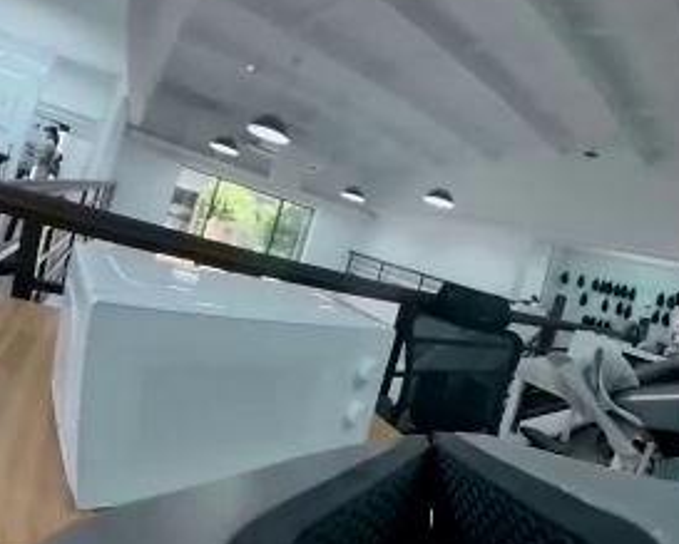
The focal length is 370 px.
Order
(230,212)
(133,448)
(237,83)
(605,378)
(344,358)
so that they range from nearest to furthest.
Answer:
(605,378), (133,448), (344,358), (237,83), (230,212)

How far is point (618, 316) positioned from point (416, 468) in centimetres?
669.7

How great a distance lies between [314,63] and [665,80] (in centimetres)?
449.2

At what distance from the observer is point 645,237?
421.5cm

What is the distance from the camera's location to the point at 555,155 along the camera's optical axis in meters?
5.340

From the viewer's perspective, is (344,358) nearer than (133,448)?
No

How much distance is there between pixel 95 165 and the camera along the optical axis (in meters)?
4.817

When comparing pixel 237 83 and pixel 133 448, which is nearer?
pixel 133 448

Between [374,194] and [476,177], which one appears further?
[374,194]

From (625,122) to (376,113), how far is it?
3885 millimetres

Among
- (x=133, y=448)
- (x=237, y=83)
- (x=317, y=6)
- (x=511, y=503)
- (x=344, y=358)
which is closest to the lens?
(x=511, y=503)

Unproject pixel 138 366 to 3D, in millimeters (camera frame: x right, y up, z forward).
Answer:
(-214, -99, 392)

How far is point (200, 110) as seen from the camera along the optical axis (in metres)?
7.047

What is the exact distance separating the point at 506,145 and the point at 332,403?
6.348m

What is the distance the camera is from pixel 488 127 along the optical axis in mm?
5365

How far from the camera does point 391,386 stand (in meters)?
1.719

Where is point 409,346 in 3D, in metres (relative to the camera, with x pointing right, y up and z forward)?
(0.290, -0.324, 1.588)

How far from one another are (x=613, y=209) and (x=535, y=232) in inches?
51.23

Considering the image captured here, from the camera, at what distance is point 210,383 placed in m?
0.449

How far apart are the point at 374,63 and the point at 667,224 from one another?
15.654ft

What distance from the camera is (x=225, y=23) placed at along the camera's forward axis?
4.559m

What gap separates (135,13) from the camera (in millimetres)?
2187

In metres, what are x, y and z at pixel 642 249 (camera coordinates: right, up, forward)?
(4.263, 0.267, 4.230)
